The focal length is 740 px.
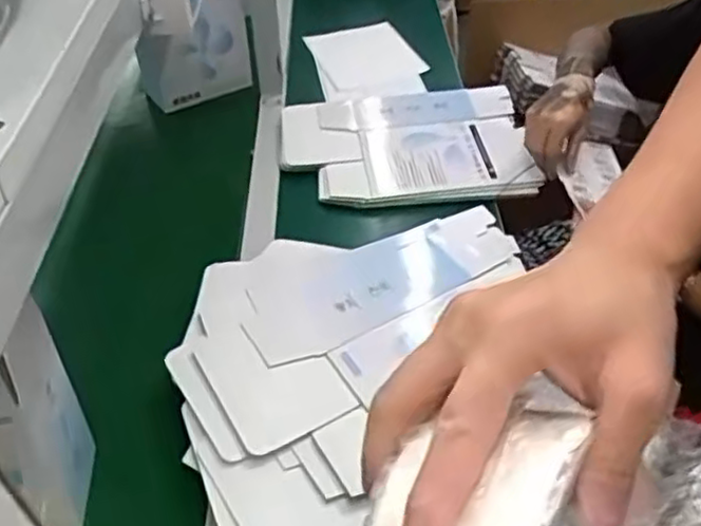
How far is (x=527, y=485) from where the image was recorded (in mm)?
276

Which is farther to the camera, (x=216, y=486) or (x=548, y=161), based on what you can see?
(x=548, y=161)

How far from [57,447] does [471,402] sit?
1.533ft

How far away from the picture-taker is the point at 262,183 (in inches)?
43.55

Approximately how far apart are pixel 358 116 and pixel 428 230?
0.335 meters

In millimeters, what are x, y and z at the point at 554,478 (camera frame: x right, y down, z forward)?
(74, 78, 275)

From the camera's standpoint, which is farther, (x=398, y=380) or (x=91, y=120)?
(x=91, y=120)

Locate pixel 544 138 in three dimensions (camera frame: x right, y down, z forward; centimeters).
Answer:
(24.4, -15.6, 92.8)

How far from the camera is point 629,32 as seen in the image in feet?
3.497

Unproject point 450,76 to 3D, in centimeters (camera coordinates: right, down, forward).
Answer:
(23.3, -43.5, 171.5)

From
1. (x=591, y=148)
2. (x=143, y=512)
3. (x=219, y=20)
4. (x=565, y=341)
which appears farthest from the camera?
(x=219, y=20)

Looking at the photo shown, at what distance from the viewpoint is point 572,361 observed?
298mm

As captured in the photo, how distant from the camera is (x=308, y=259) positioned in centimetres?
86.1

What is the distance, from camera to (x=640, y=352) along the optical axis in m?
0.296

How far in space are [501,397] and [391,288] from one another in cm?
51.6

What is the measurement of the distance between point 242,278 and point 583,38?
625 millimetres

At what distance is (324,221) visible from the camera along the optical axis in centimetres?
96.4

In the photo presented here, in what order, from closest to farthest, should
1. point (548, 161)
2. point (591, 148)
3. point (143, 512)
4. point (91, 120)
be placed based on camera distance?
1. point (91, 120)
2. point (143, 512)
3. point (548, 161)
4. point (591, 148)

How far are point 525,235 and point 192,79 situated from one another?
0.588m

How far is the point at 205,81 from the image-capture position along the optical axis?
120.7 centimetres

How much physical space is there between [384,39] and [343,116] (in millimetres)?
307

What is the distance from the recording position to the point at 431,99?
1144mm
